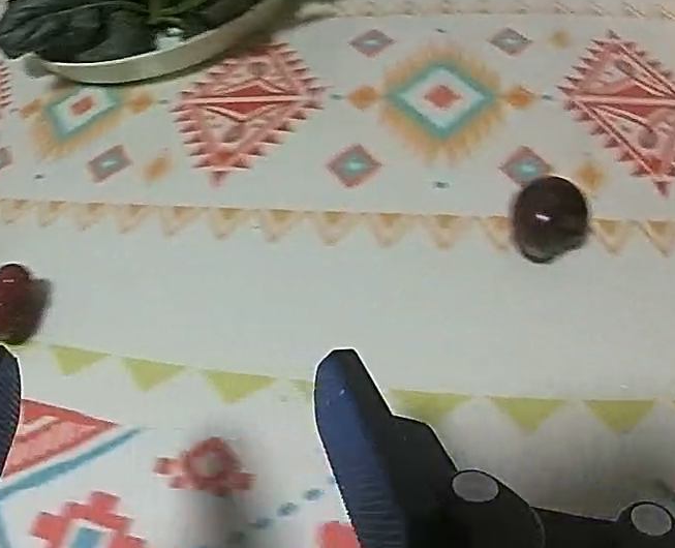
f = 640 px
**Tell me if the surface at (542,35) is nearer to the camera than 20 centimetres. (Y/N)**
N

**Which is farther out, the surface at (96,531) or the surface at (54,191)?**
surface at (54,191)

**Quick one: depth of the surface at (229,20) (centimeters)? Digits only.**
29.7

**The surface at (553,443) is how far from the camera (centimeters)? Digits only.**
17.8

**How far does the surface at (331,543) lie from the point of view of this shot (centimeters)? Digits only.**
16.8

